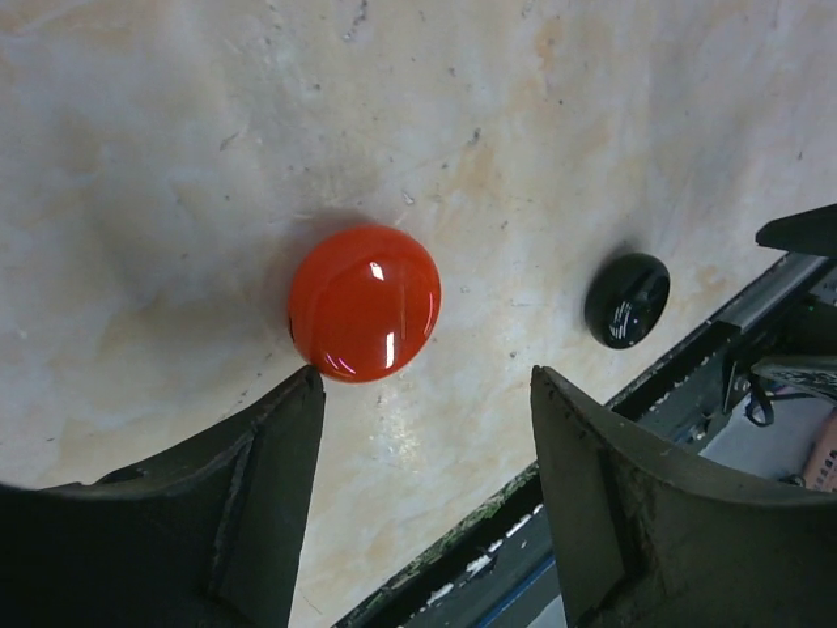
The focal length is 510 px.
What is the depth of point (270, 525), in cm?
10.0
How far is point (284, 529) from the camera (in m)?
0.109
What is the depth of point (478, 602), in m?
0.308
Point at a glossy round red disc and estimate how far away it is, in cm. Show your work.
Position in the image: (364, 301)
Edges: (307, 359), (421, 246)
Apparent span = sqrt((421 - 307)^2 + (359 - 246)^2) = 161 px
Actual span: about 4.7 cm
Depth = focal length * actual span / apparent span = 510 * 4.7 / 161 = 14.9 cm
